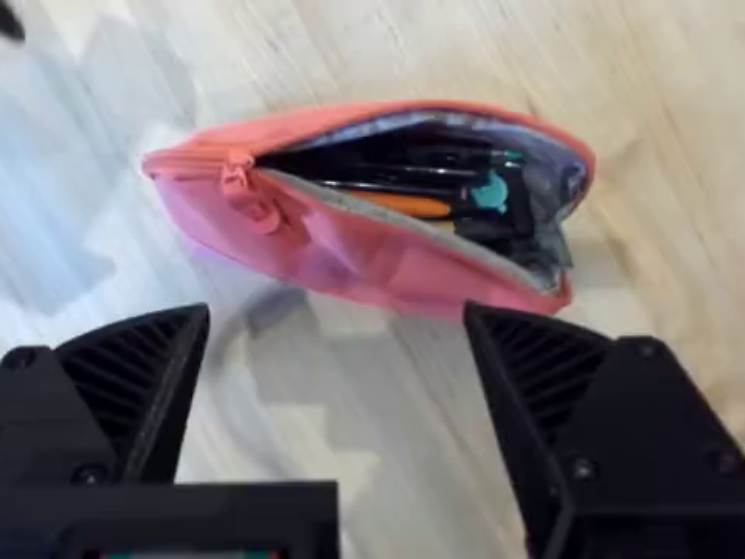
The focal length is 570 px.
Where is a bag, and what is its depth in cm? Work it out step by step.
Location: (368, 233)
Endpoints: (142, 171), (562, 221)
Size in the image = sqrt((562 - 142)^2 + (221 - 171)^2) = 423 px
True size ≈ 21.5 cm
Depth = focal length * true size / size in the image = 570 * 21.5 / 423 = 29.0 cm
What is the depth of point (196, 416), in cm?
36.8
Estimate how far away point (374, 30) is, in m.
0.34
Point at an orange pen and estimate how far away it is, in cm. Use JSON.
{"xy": [408, 202], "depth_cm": 29.7}
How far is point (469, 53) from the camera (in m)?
0.33
